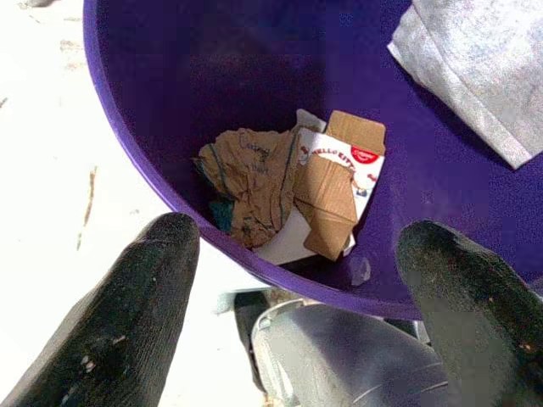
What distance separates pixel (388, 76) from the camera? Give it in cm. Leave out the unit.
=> 35.8
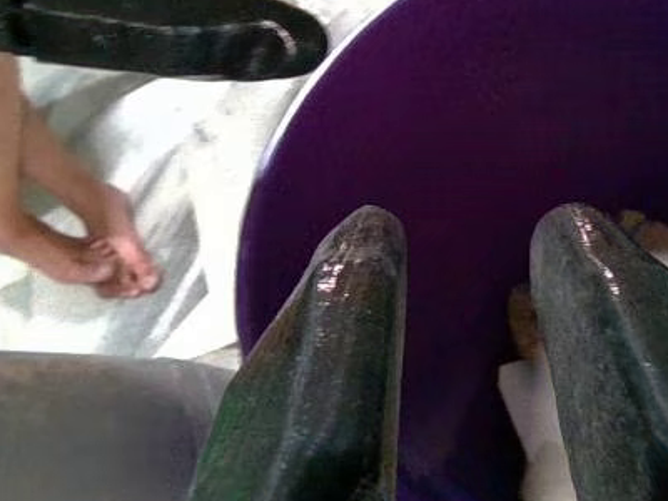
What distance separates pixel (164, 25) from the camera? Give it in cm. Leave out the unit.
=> 16.4
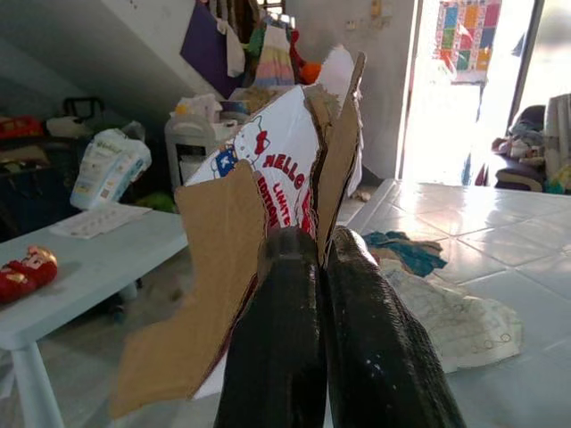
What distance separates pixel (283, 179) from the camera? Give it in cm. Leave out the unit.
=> 14.4
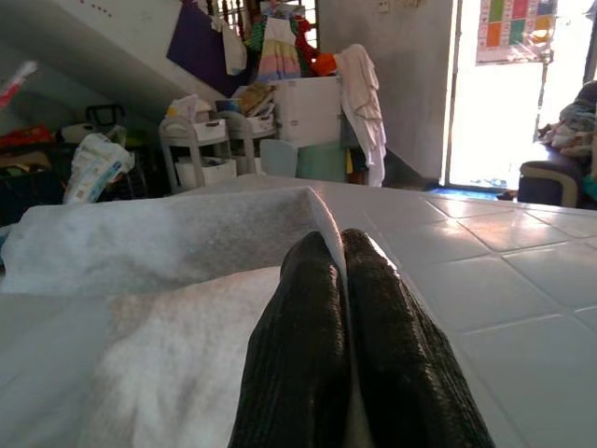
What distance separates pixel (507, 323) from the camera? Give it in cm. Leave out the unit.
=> 30.3
